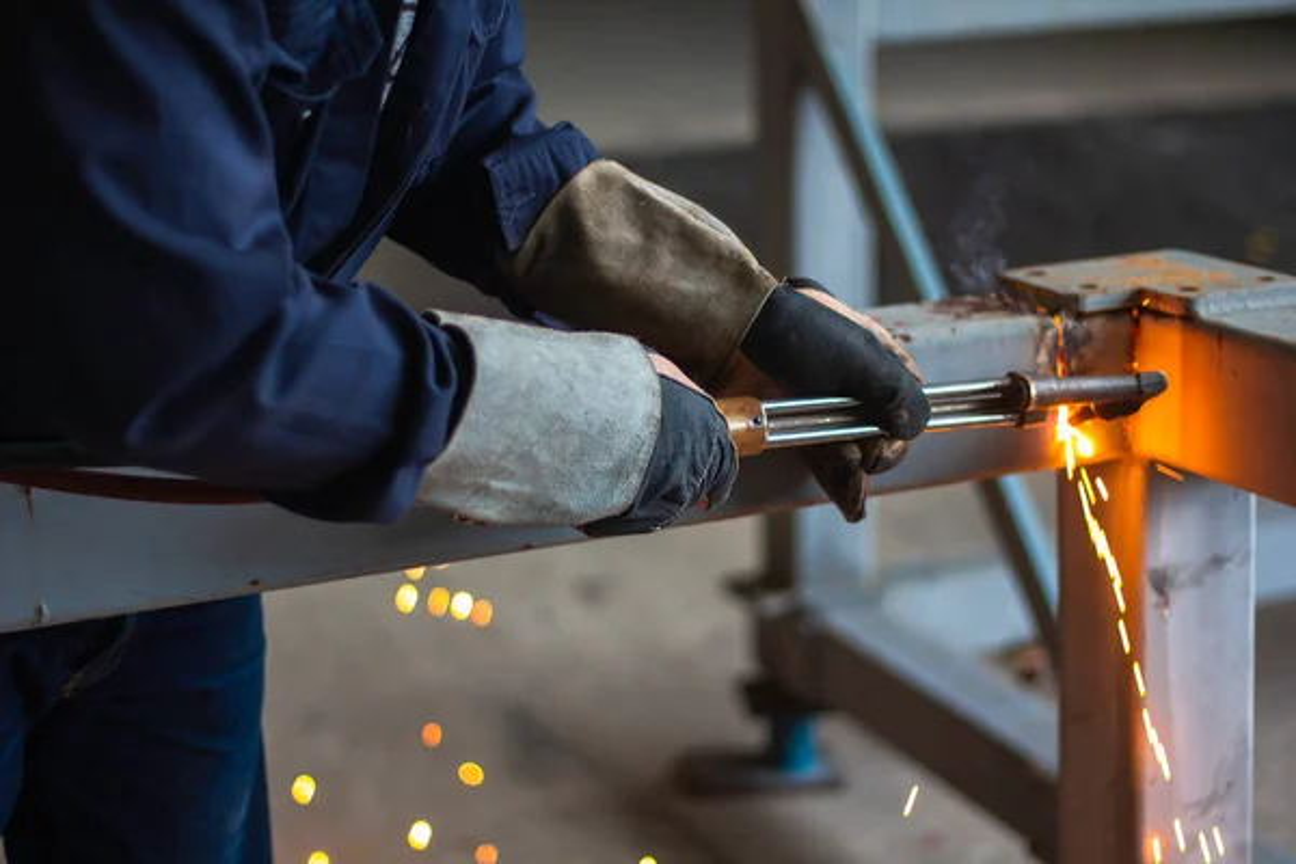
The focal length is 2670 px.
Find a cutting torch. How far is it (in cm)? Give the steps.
Location: (945, 407)
Opposite edges: (729, 424), (1165, 389)
Size in the image = √((1165 − 729)² + (424 − 389)²) = 437 px
Real size ≈ 29.1 cm
Depth = focal length × real size ÷ size in the image = 2670 × 29.1 ÷ 437 = 177.8 cm
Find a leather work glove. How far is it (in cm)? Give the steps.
Location: (716, 312)
Opposite edges: (543, 212), (919, 433)
Size in the image = √((919 − 543)² + (433 − 212)²) = 436 px
Real size ≈ 29.7 cm
Depth = focal length × real size ÷ size in the image = 2670 × 29.7 ÷ 436 = 181.9 cm
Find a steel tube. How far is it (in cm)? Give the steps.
Location: (875, 433)
Opposite edges: (765, 443), (1016, 417)
Size in the image = √((1016 − 765)² + (443 − 417)²) = 252 px
Real size ≈ 16.1 cm
Depth = focal length × real size ÷ size in the image = 2670 × 16.1 ÷ 252 = 170.6 cm
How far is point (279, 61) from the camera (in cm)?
148.0
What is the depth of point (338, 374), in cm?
147.6
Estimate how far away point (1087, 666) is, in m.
1.959
